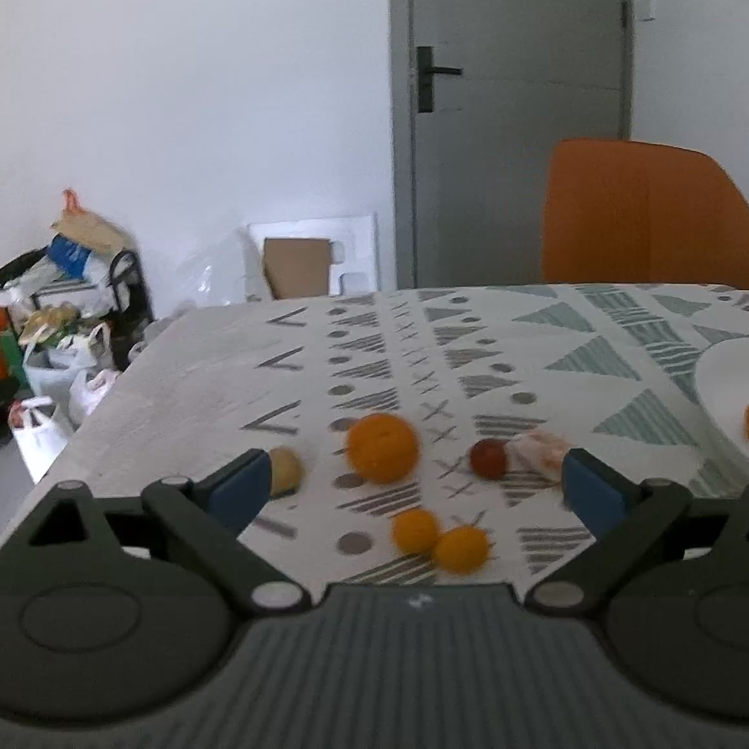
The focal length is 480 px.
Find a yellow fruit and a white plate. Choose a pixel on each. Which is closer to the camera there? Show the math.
Yellow fruit: pixel (415, 528), depth ≈ 22.2 cm
White plate: pixel (738, 371), depth ≈ 31.9 cm
Comparison: 22.2 < 31.9
Answer: yellow fruit
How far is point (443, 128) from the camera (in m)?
1.525
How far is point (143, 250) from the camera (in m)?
1.603
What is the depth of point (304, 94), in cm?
143.5
